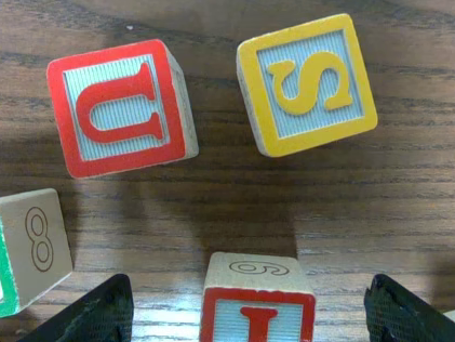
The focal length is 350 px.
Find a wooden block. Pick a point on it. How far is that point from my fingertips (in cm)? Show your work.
Where the fingertips would meet: at (242, 296), depth ~ 9.5 cm
Wooden block: at (259, 301), depth ~ 9.0 cm
Forward = object depth - fingertip depth = 9.0 - 9.5 = -0.5 cm
Right of the fingertips ~ 0.4 cm
Down from the fingertips ~ 0.0 cm
Distance = sqrt(forward**2 + right**2 + down**2) = sqrt((-0.5)**2 + 0.4**2 + 0.0**2) = 0.6 cm
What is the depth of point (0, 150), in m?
0.12
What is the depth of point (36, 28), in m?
0.11
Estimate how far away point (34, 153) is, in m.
0.12
